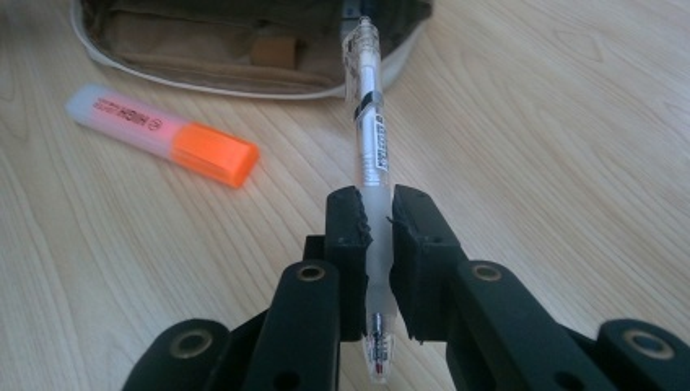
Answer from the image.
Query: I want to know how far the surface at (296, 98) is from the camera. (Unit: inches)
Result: About 7.6 inches from the camera.
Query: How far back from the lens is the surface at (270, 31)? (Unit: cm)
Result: Around 20.8 centimeters.
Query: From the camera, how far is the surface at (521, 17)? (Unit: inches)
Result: Roughly 8.4 inches from the viewpoint.
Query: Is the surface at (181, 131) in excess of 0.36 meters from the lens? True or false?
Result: False.
